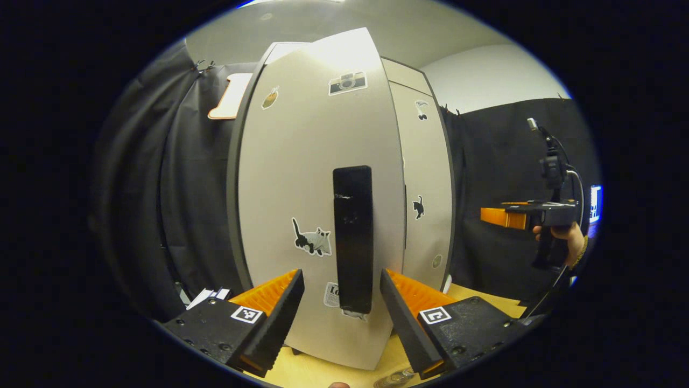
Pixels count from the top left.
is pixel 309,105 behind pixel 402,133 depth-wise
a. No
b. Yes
a.
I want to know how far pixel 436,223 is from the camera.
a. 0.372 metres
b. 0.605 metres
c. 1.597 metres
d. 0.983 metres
a.
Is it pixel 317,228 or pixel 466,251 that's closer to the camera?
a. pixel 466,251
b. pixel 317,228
b.
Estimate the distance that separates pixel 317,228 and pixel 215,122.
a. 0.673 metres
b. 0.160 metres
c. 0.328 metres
a.
